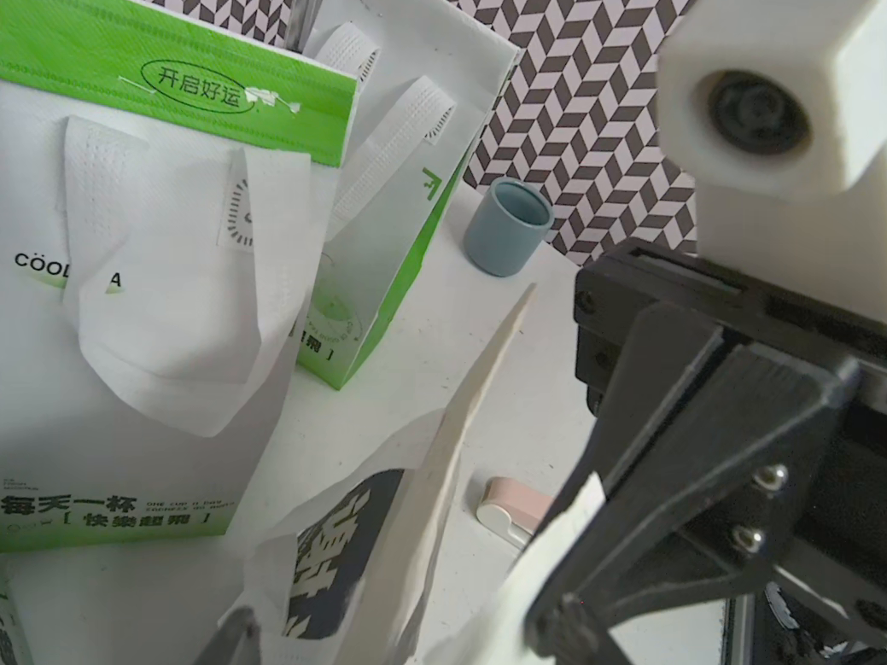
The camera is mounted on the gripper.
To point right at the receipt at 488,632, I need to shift 20 mm right and 19 mm down.
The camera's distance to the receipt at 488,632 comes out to 114 mm.
